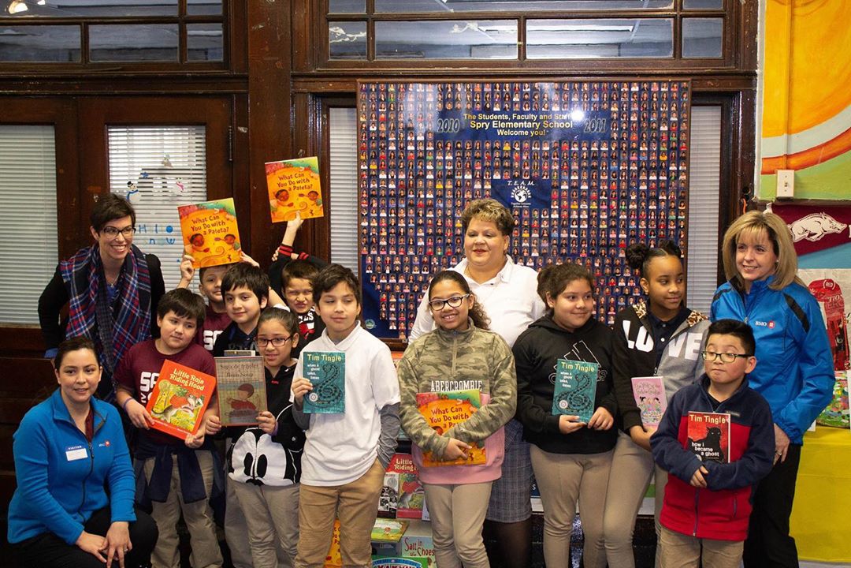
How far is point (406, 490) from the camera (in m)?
3.711
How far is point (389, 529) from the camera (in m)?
3.551
